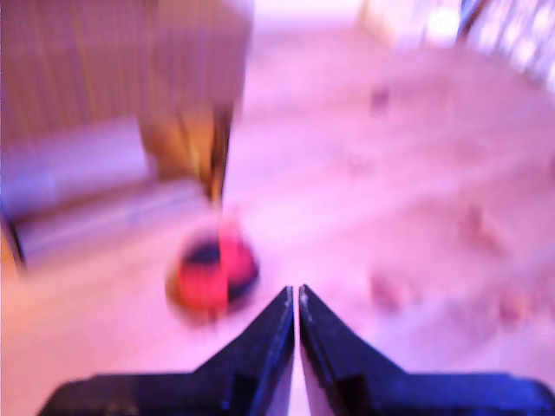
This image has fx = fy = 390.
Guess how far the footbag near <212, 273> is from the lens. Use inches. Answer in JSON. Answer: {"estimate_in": 11.0}
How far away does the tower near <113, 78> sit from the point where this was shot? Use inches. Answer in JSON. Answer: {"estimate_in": 7.4}
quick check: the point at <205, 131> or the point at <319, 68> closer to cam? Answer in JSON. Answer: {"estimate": "point at <205, 131>"}
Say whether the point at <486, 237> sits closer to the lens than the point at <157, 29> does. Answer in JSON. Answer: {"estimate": false}
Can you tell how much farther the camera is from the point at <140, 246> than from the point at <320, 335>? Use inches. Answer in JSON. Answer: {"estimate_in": 7.7}
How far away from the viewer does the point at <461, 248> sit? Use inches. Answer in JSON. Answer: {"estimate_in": 13.8}
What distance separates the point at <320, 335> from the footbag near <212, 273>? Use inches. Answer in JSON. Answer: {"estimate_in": 7.7}
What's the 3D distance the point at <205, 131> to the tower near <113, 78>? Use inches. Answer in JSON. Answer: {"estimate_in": 4.1}
